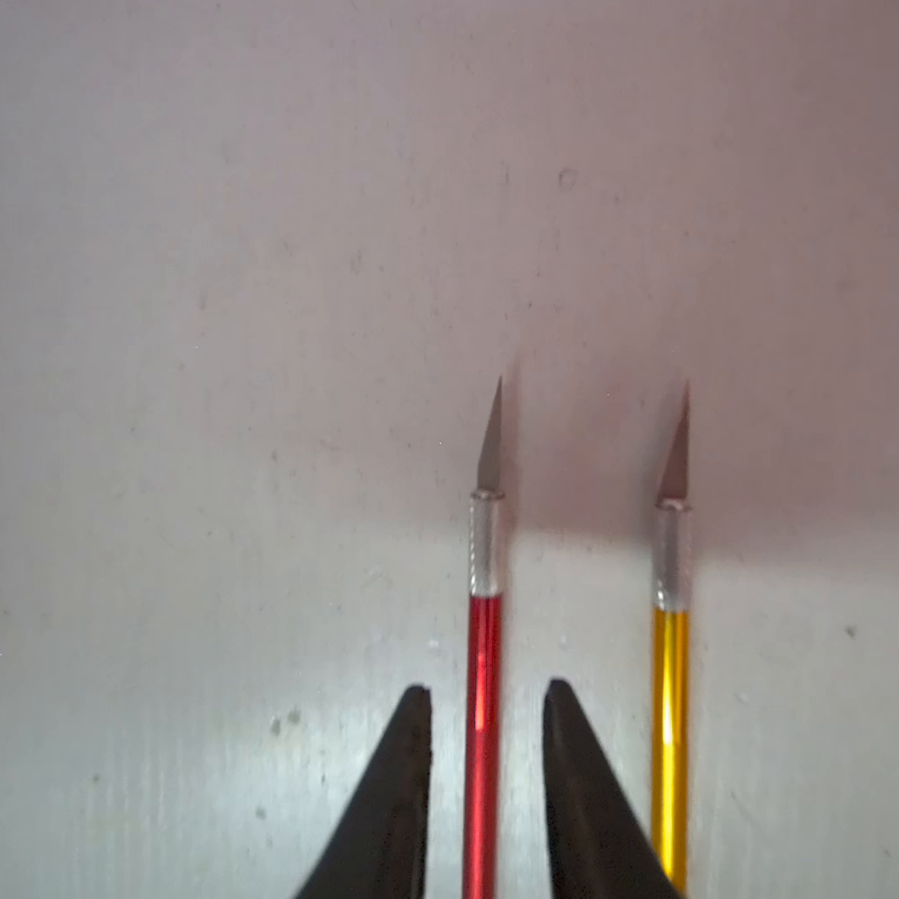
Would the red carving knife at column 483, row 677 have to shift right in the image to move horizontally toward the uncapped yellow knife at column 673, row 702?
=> yes
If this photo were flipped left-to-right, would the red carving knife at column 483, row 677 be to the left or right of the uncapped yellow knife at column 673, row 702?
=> right
